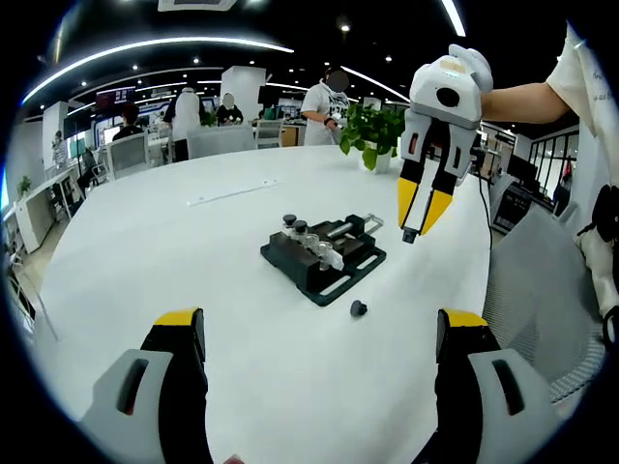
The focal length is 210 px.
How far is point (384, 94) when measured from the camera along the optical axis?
4931mm

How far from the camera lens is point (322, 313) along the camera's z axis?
212 mm

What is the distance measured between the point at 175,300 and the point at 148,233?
0.208 metres

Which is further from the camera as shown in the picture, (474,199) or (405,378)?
(474,199)

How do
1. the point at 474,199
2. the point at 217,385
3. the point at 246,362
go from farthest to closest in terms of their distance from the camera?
the point at 474,199, the point at 246,362, the point at 217,385

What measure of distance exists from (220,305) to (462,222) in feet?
1.943

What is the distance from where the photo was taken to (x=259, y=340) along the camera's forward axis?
17.3cm

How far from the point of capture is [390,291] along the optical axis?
24.8cm

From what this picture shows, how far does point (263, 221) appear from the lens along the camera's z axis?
15.15 inches

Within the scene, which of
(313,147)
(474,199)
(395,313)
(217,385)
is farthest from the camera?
(313,147)

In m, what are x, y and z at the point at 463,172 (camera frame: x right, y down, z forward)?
(0.145, -0.053, 0.160)

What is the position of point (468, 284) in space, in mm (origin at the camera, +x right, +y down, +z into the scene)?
(247, 96, 256)

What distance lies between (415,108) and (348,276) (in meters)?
0.225

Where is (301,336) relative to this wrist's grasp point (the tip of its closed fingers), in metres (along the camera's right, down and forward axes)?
(-0.019, 0.053, 0.068)

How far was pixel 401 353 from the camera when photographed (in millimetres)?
167

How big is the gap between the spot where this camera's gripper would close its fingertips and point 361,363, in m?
0.093

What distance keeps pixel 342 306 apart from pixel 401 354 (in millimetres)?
89

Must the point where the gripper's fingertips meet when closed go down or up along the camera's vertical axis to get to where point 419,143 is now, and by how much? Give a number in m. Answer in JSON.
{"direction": "up", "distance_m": 0.144}

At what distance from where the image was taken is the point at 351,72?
423.5 cm

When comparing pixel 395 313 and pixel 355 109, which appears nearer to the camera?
pixel 395 313

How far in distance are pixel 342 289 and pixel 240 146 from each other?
1.253 m

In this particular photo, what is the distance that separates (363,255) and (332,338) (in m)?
0.148

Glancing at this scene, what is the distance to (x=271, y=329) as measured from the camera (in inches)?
7.40

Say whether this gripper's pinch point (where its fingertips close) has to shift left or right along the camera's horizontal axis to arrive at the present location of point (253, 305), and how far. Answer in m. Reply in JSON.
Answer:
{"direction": "left", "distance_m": 0.075}

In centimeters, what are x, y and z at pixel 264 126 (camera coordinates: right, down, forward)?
(-77.7, -147.2, 271.5)

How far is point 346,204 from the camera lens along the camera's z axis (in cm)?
49.2
